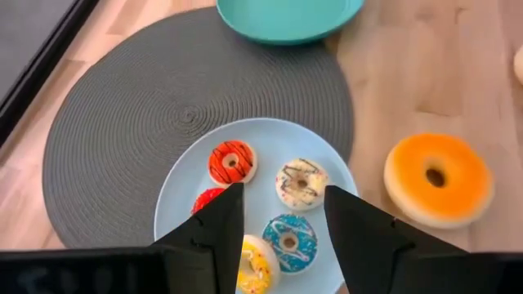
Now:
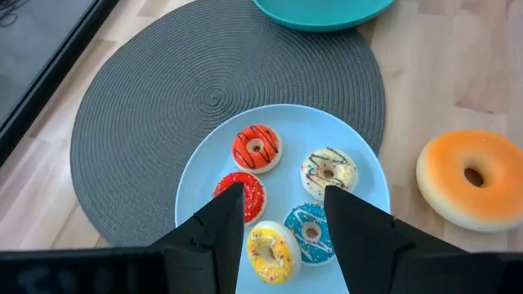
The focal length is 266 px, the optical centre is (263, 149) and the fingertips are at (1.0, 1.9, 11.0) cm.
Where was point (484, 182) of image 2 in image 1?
[444, 182]
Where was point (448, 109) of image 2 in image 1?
[409, 114]
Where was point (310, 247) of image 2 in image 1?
[288, 257]
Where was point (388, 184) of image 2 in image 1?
[358, 190]
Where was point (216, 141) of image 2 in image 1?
[192, 158]
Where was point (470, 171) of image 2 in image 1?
[431, 172]
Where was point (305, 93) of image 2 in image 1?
[276, 106]
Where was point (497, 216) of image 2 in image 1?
[457, 213]
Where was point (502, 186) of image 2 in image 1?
[460, 185]
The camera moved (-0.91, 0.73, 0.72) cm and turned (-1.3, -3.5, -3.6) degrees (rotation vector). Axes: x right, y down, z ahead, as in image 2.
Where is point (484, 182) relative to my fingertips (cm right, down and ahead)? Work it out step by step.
Same point in image 1: (444, 182)
Lens distortion: small
Corrected for the turn = (444, 182) rotated by (1.3, 3.5, 3.6) degrees = (466, 190)
Parallax in x = 466 - 484 = -18 px
Pixels from centre = 466 - 263 = 203 px
Depth = (focal length * move right - pixels from centre * move ahead) / parallax = (266 * (-0.91) - 203 * 0.72) / (-18) = (-242.06 - 146.16) / (-18) = -388.22 / (-18) = 21.6 cm
Right of the camera ≈ 18.2 cm
Down from the camera ≈ 2.8 cm
From the fingertips = (right, down, depth) - fingertips = (18.2, 2.8, 21.6) - (1.0, 1.9, 11.0) = (17.2, 0.9, 10.6) cm
Would the fingertips close on that exact spot? no
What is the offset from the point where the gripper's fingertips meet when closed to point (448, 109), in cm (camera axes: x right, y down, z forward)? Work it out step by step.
Same point in image 1: (409, 114)
Lens distortion: small, but the shift is too small to rely on once the turn is undone
Depth by eye ≈ 25.6 cm
Right of the camera ≈ 18.0 cm
Down from the camera ≈ -3.9 cm
From the fingertips = (right, down, depth) - fingertips = (18.0, -3.9, 25.6) - (1.0, 1.9, 11.0) = (17.0, -5.8, 14.6) cm
Would the fingertips close on that exact spot? no
